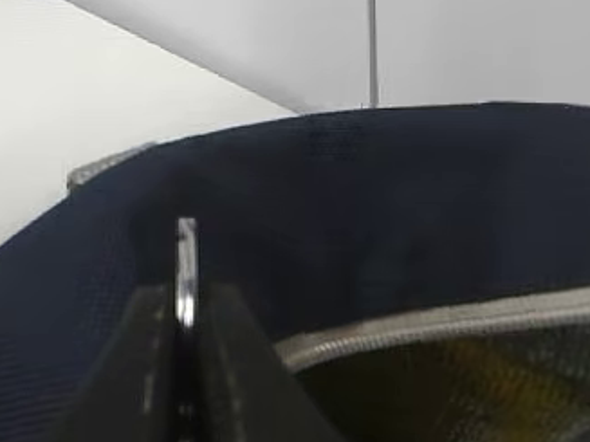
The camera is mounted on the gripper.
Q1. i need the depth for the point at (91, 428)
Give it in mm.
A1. Looks like 82 mm.

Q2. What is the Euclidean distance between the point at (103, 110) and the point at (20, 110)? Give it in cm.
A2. Close to 6.9 cm.

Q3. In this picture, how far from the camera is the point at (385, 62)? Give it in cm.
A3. The depth is 52.3 cm.

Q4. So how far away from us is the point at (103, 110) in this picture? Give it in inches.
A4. About 24.9 in from the camera.

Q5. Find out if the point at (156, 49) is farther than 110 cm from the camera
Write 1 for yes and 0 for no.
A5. 0

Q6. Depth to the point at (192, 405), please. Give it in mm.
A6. Close to 101 mm.

